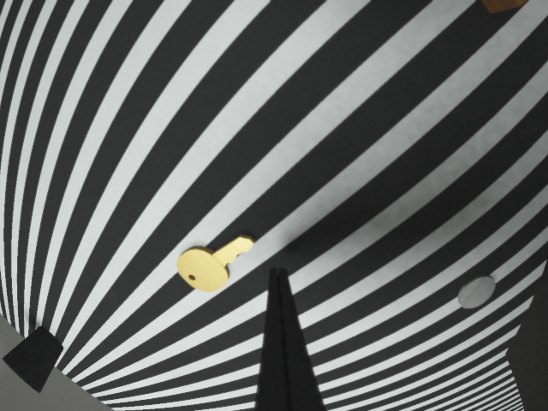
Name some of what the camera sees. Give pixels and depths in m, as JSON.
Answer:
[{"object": "key", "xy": [211, 264], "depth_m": 0.127}, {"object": "cup", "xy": [35, 358], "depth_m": 0.206}, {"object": "coin", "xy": [476, 291], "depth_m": 0.112}]

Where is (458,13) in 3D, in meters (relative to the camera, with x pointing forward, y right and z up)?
(0.066, 0.066, 0.066)

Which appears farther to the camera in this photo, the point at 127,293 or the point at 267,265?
the point at 127,293

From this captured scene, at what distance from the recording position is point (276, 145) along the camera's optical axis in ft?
0.327

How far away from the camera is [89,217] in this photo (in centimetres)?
13.4

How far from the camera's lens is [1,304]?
0.275 meters

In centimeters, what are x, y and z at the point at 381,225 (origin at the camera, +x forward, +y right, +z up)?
(10.7, 4.4, -0.8)

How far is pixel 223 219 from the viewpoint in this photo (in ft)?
0.388

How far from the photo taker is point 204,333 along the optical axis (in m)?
0.161

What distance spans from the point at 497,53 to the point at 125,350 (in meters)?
0.317

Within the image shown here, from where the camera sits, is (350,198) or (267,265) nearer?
(350,198)

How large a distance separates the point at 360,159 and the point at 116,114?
0.102 meters

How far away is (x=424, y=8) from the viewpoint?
68 mm

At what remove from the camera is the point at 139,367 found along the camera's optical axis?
21.5cm

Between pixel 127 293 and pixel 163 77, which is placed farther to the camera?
pixel 127 293

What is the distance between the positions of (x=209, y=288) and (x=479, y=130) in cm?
14.2

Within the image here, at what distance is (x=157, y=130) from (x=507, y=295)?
0.652 ft

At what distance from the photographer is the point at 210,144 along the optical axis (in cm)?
10.3
